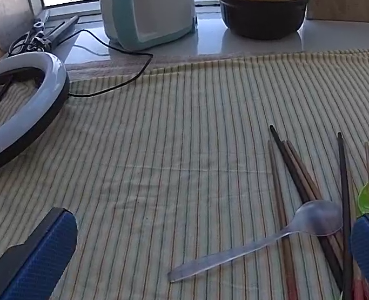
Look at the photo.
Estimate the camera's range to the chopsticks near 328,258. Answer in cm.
22.9 centimetres
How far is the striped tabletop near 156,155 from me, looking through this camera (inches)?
13.2 inches
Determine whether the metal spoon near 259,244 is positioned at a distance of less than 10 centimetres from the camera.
No
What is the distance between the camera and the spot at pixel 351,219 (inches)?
9.9 inches
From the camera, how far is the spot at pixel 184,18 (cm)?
52.1 centimetres
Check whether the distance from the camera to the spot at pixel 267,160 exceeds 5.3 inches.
Yes
